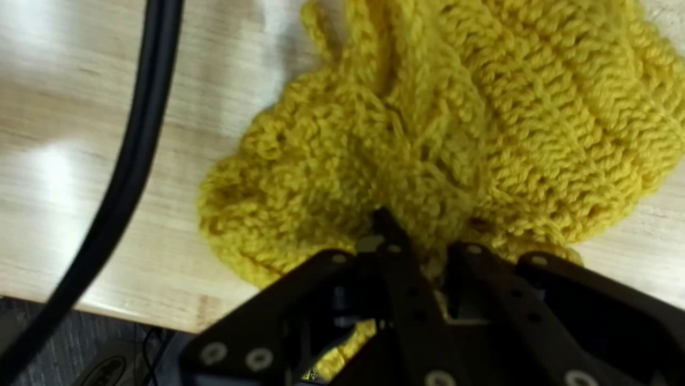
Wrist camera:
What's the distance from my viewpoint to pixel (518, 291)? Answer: 9.9 cm.
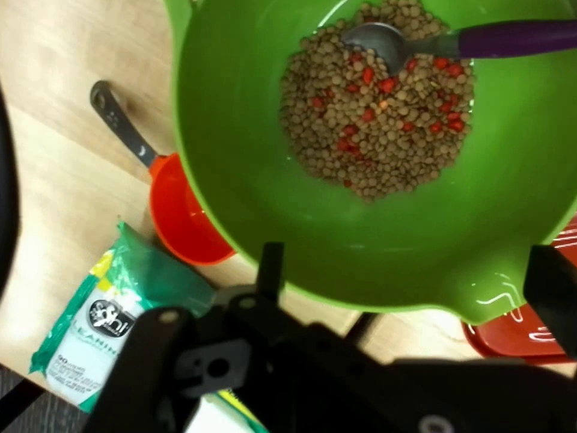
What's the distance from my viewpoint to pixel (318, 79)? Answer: 25.6 cm.
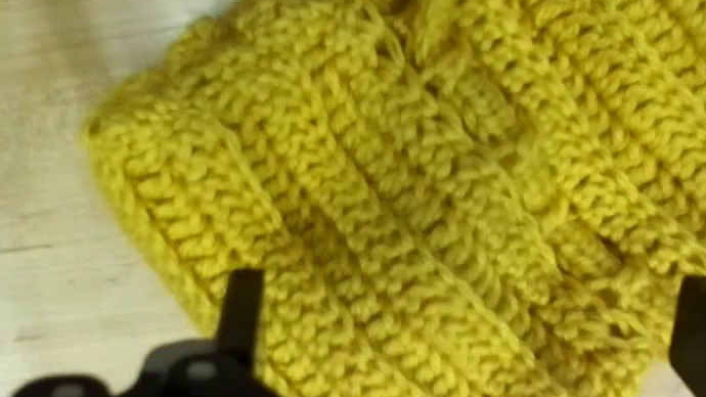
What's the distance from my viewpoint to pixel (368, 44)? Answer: 20.7 cm.
